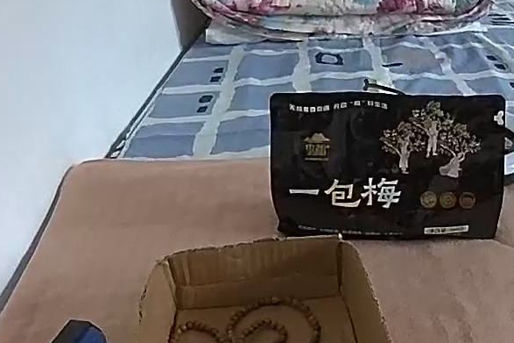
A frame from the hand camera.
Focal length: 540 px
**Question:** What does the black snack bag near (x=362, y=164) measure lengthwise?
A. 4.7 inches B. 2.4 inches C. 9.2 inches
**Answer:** C.

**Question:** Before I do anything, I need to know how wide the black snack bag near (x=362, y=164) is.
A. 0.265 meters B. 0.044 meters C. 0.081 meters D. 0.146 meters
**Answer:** D.

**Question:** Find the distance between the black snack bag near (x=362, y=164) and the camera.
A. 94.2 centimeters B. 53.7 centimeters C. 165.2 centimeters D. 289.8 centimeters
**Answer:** B.

